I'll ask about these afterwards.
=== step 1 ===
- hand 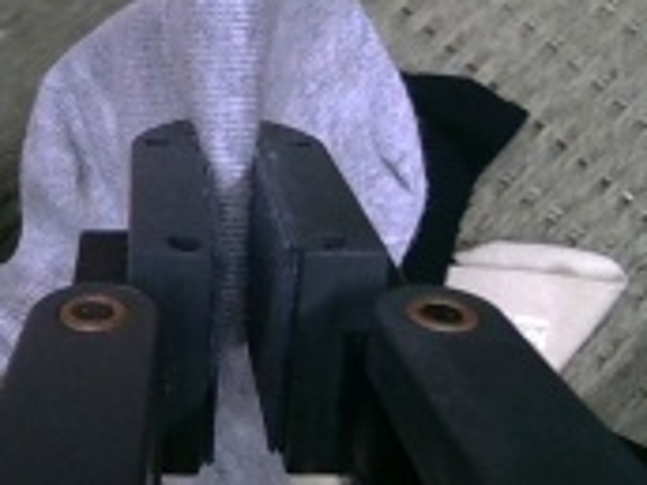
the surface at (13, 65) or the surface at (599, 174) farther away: the surface at (599, 174)
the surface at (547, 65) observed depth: 314 millimeters
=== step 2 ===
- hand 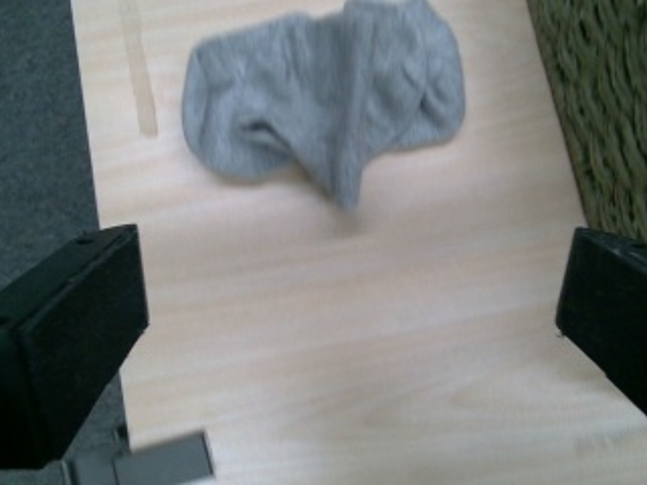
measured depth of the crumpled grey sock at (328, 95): 220 millimeters
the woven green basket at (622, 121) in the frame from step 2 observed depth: 183 millimeters
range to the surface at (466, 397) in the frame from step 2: 209 millimeters
